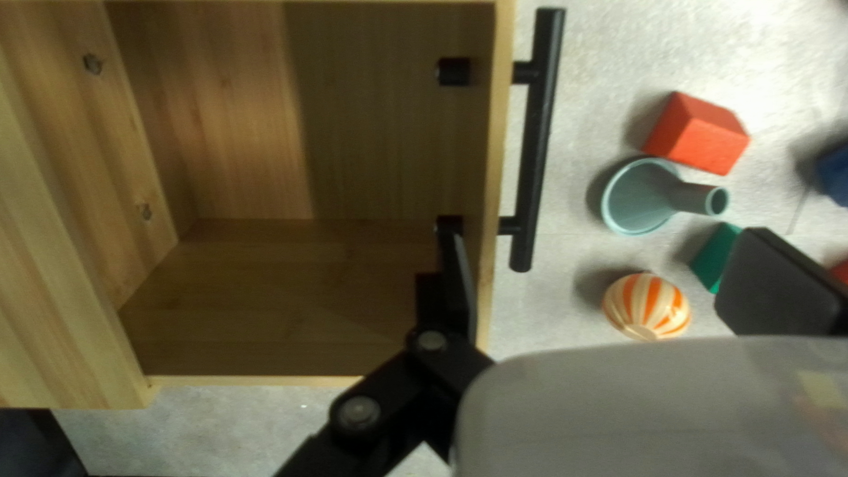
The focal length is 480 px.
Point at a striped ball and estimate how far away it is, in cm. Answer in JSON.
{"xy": [647, 306], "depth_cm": 31.0}
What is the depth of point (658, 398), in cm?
7.3
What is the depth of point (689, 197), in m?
0.27
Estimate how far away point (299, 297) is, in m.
0.24
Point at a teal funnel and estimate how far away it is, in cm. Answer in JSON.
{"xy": [636, 198], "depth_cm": 30.5}
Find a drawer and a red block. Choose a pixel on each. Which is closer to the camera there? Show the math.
Drawer: at (265, 300), depth ≈ 23.6 cm
Red block: at (698, 137), depth ≈ 26.4 cm
Compare the depths: 23.6 < 26.4
Answer: drawer
